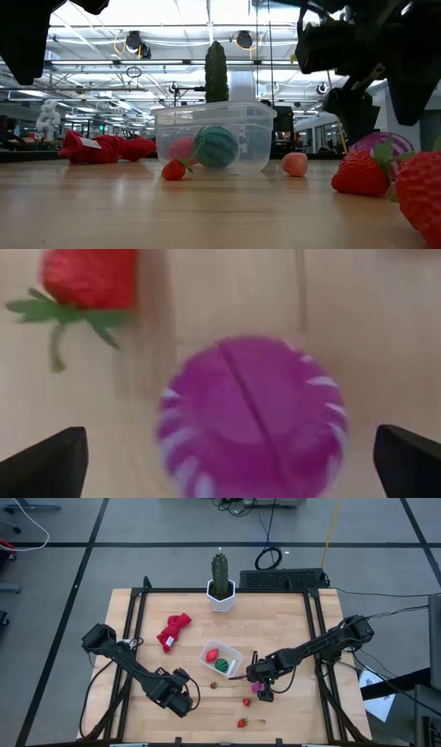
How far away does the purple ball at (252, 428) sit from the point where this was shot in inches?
4 inches

